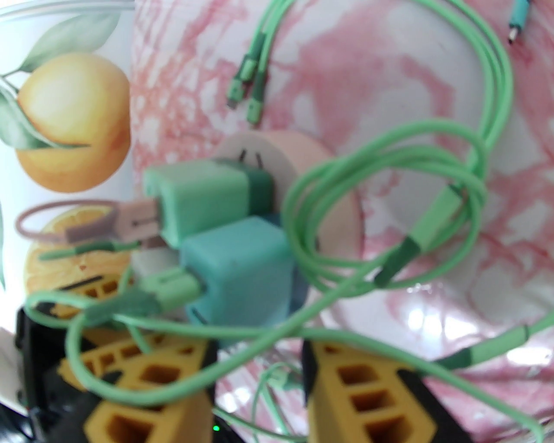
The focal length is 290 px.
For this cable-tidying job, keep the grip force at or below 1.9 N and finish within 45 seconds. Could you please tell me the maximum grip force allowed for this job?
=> 1.9 N
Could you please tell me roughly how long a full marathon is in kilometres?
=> About 42.2 kilometres
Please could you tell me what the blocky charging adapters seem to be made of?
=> Plastic
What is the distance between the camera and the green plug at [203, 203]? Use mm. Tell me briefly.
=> Seen from the camera, the green plug at [203, 203] lies at a depth of 106 mm.
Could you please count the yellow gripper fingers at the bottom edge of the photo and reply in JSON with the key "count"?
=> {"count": 2}
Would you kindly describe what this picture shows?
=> Green cables and blocky charging adapters lie around a round pinkish socket on a pink and white marbled surface, with a fruit-print item to the left and a gripper's fingers at the bottom.
